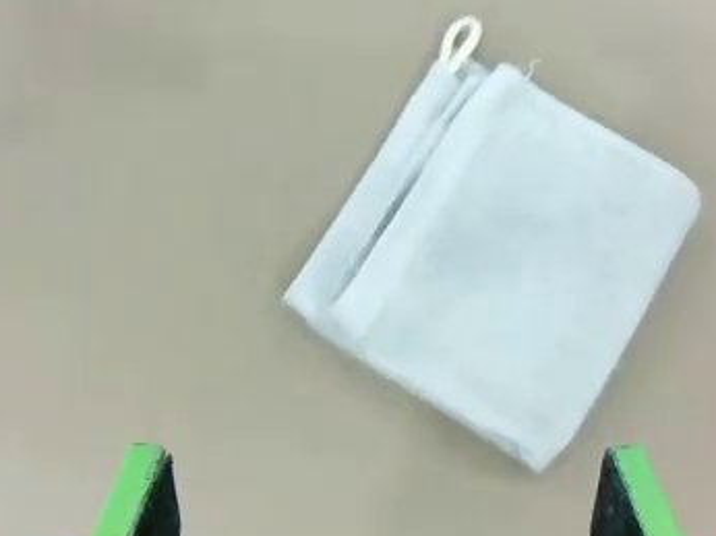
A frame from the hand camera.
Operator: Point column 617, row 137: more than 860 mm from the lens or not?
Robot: No.
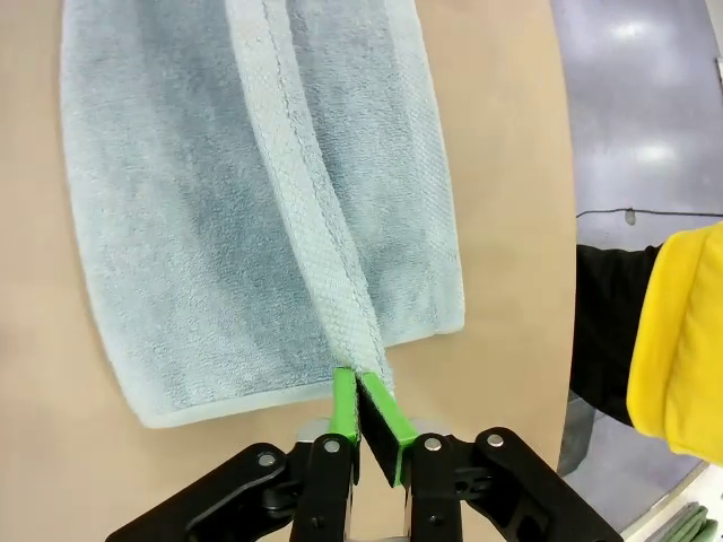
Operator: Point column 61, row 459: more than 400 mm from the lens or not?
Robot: No.
